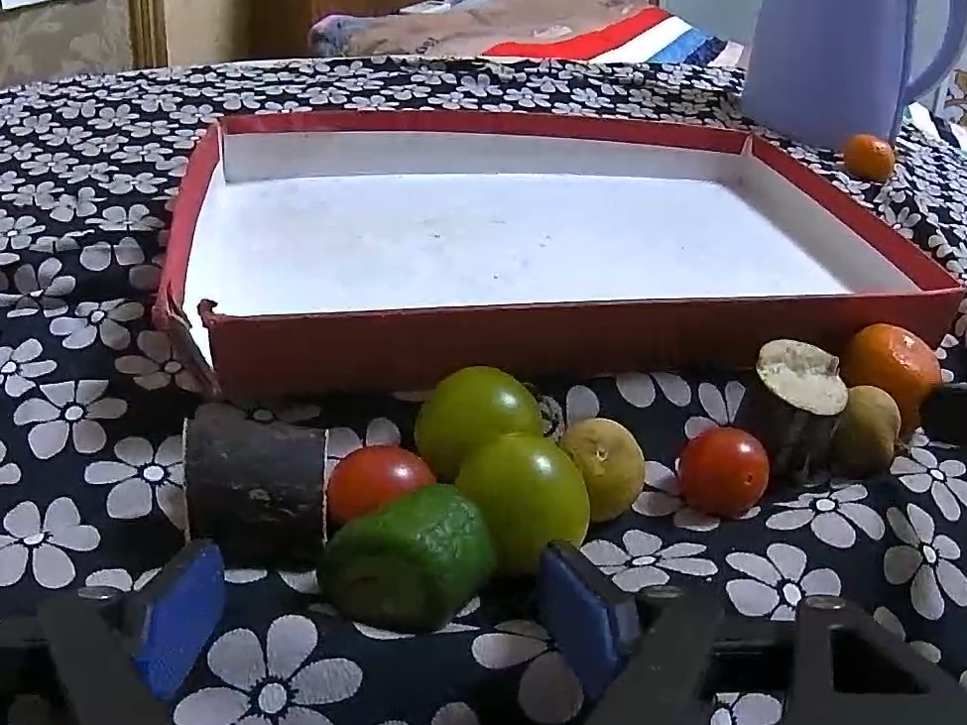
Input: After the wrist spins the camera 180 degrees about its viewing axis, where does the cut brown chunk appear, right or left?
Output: left
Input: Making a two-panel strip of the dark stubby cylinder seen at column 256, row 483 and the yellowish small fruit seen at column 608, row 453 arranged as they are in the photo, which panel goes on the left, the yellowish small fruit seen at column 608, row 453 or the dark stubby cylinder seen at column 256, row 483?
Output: the dark stubby cylinder
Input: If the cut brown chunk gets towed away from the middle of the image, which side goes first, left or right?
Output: right
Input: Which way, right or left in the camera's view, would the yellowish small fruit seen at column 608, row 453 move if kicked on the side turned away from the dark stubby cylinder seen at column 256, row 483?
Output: left
